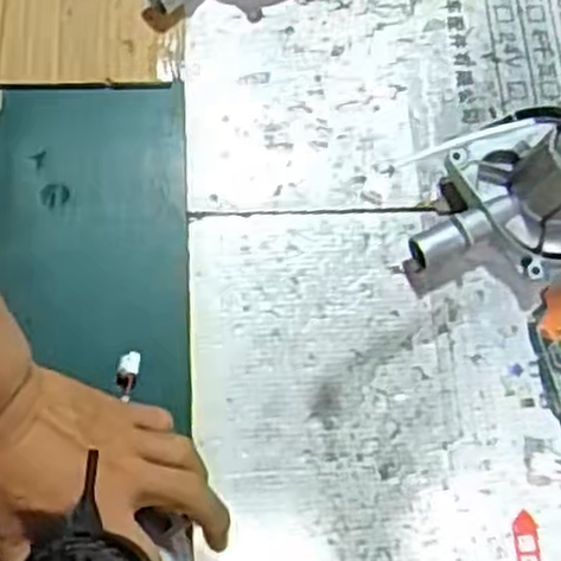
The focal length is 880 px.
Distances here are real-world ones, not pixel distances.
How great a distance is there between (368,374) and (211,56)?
0.854ft

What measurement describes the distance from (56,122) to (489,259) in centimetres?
31.5

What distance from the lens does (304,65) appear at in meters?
0.644

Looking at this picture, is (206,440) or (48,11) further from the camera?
(48,11)

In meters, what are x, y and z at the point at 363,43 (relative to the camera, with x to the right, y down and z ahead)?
(0.063, -0.179, 0.655)

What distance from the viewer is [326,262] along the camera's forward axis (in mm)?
599

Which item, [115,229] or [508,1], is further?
[508,1]

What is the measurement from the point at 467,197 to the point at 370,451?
17.9cm

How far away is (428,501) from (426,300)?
0.127 meters

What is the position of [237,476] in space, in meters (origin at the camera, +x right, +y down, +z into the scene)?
(-0.026, 0.119, 0.549)

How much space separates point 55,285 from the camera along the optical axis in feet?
1.912

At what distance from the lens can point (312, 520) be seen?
0.546 meters

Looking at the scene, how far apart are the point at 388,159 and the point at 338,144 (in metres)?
0.037

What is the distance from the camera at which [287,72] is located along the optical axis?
641 millimetres

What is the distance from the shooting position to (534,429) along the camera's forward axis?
1.881 feet

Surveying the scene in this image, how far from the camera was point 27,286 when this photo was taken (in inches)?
22.96

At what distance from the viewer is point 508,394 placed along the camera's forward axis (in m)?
0.579

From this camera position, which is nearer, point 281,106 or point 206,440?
point 206,440

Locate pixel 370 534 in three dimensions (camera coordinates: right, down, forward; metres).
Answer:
(0.054, 0.152, 0.548)

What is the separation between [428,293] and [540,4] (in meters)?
0.260

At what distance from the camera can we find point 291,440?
1.830ft
